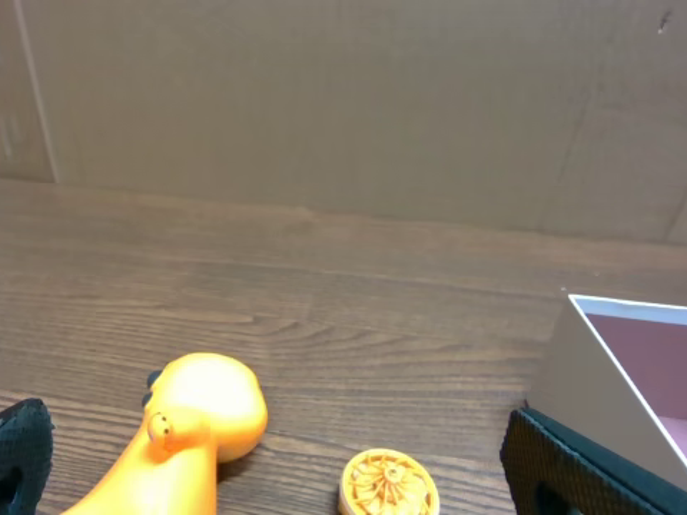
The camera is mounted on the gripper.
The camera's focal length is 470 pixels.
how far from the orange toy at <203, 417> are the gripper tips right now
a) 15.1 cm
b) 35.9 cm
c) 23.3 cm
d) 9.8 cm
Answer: a)
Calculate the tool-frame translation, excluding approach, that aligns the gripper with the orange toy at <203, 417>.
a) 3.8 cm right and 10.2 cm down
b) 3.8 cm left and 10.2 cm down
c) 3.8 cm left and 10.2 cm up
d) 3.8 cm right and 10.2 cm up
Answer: b)
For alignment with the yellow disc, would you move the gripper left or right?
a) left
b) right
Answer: b)
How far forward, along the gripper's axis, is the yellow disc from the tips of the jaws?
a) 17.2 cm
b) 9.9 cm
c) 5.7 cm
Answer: b)
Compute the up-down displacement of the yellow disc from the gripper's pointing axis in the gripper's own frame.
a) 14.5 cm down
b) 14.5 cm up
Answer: a)
